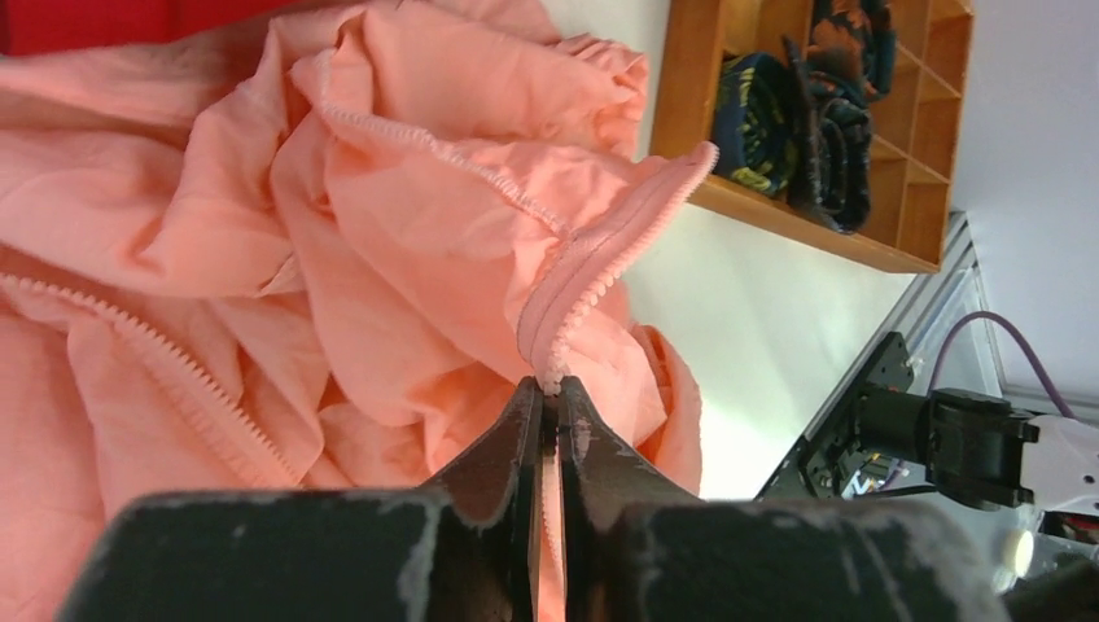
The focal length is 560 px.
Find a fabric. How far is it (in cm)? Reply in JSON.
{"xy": [757, 93], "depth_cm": 35.2}
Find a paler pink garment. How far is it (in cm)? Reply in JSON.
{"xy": [333, 210], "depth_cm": 20.1}
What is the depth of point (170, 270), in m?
0.171
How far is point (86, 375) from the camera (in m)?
0.194
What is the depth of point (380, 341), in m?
0.213
